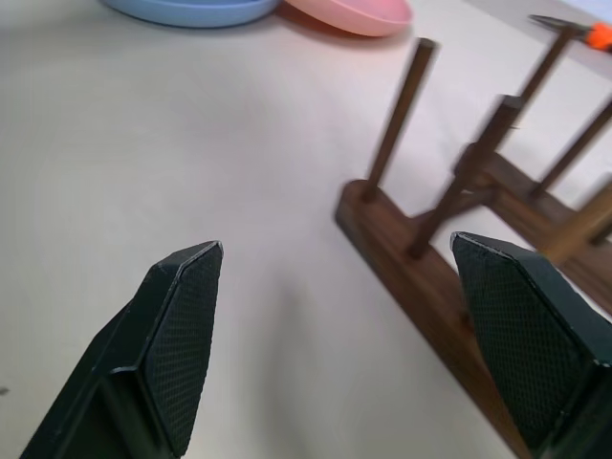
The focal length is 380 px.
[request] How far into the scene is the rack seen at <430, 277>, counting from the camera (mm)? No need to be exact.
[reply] 155
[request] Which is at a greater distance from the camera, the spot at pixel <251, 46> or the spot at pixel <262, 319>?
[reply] spot at pixel <251, 46>
